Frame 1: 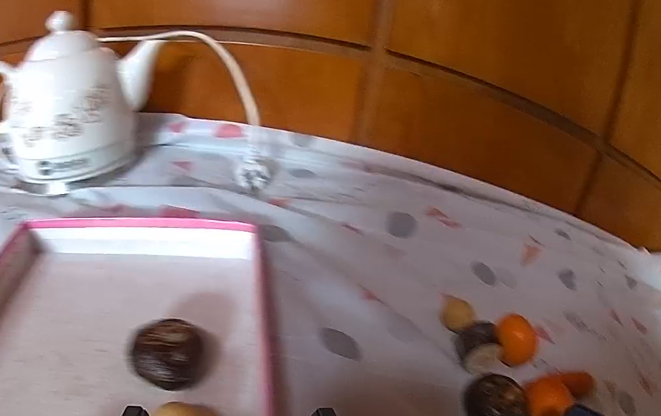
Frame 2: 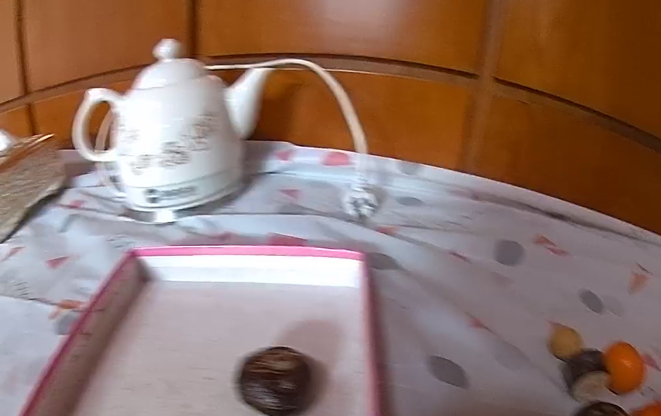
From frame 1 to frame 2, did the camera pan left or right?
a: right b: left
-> b
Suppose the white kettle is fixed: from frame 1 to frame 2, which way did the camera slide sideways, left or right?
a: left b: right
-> a
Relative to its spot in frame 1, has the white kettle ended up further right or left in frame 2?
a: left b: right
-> b
